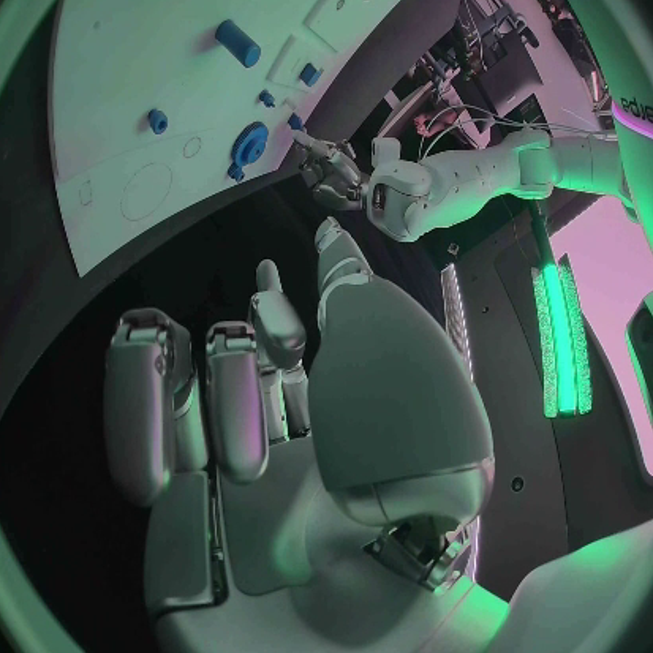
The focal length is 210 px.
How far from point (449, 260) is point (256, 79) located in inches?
115.10

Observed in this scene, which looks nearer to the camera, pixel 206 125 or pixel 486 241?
pixel 206 125

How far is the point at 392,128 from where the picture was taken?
1323 millimetres

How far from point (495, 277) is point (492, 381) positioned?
1022 mm

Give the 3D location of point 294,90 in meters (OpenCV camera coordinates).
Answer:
(-0.045, -0.266, 0.226)

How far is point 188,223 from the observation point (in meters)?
0.275

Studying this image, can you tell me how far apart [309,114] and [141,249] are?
332 mm

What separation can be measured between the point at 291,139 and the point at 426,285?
6.760ft

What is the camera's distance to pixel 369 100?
1.532 feet

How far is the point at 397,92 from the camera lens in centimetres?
116.7

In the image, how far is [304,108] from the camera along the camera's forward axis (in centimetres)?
28.4

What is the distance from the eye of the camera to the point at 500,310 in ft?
4.960

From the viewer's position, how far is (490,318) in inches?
61.31

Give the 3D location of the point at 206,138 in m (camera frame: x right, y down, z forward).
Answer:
(-0.134, -0.165, 0.176)

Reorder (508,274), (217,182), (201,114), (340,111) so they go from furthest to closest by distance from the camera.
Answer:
1. (508,274)
2. (340,111)
3. (217,182)
4. (201,114)

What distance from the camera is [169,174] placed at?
16.8 centimetres

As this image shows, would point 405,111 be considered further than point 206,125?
Yes

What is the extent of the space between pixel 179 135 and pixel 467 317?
2248 mm

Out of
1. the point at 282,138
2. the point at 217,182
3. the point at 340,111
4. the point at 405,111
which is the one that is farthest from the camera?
the point at 405,111

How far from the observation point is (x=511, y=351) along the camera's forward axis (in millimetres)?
1239

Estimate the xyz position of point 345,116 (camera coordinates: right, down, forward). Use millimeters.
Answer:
(51, -442, 451)

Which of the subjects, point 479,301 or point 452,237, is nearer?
point 479,301

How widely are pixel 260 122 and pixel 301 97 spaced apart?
0.267 ft
